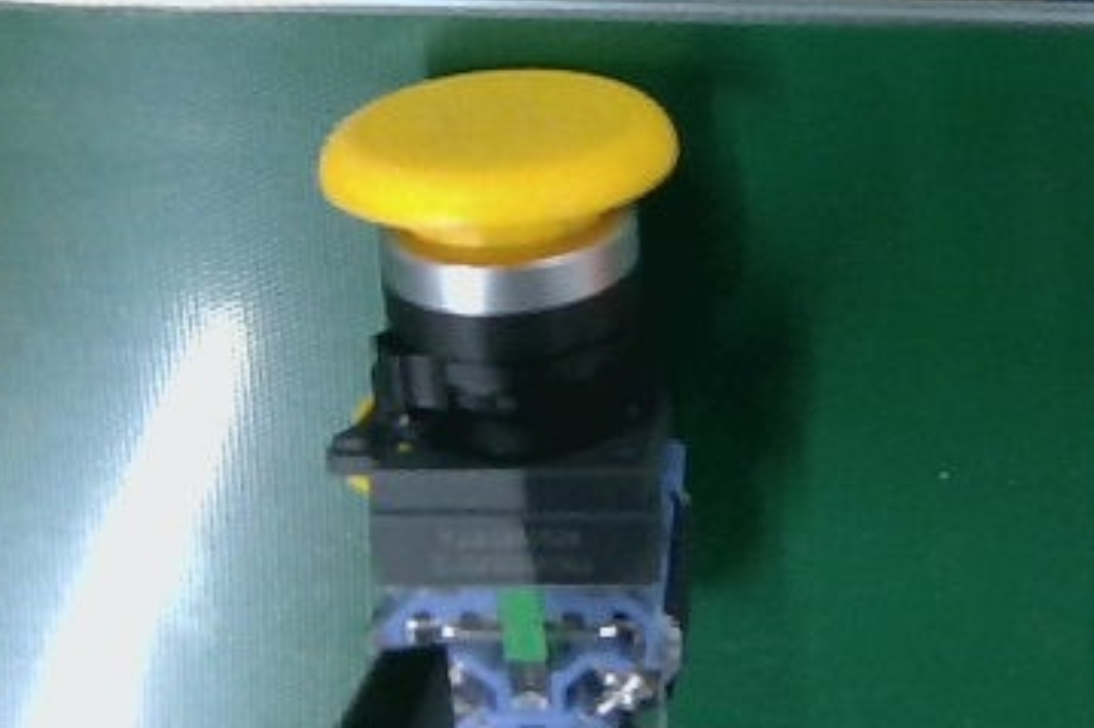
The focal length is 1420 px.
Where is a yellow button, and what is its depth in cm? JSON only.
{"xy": [492, 166], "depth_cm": 15.0}
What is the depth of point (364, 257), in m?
0.180
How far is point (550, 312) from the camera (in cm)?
15.3
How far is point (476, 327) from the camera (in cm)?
15.3
